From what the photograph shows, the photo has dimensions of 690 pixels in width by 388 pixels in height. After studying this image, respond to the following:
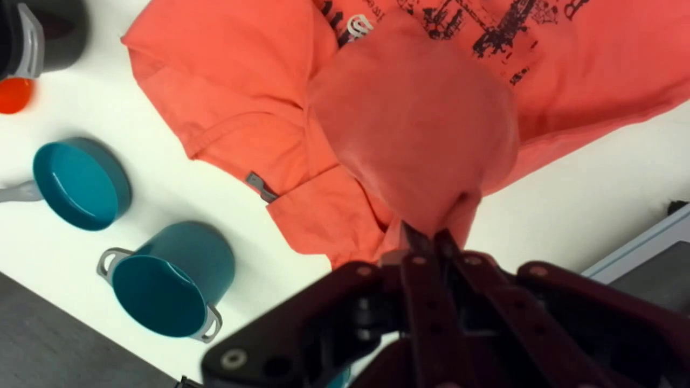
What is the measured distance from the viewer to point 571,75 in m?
0.313

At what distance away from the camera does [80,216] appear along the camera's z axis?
0.490 m

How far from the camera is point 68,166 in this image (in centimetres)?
47.3

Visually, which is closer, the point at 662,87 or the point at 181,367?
the point at 662,87

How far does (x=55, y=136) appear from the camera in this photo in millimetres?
464

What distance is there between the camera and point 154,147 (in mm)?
439

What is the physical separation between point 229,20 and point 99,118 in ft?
0.680

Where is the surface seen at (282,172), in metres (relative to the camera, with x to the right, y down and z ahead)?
(-0.067, -0.024, 0.414)

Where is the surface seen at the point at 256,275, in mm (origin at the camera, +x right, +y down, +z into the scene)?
(-112, 100, 491)

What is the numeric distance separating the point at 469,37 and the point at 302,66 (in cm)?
14.2

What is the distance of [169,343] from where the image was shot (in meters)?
0.597

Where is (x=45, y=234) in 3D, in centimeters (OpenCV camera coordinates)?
(-41.8, 5.5, 55.0)

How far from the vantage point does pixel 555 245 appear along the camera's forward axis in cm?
38.4

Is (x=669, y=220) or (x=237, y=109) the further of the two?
(x=237, y=109)

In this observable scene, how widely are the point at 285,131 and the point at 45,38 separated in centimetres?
21.9

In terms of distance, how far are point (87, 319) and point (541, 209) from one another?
66.1cm

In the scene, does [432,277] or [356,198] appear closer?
[432,277]

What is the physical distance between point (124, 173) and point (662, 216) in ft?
1.820

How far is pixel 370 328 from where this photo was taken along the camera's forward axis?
0.124 meters

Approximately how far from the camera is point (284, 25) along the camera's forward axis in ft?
1.084

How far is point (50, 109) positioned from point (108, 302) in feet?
0.956

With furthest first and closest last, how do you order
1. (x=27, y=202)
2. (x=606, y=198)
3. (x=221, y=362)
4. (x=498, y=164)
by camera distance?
(x=27, y=202) > (x=606, y=198) > (x=498, y=164) > (x=221, y=362)

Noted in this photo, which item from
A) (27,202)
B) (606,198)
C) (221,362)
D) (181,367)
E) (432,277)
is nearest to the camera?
(221,362)
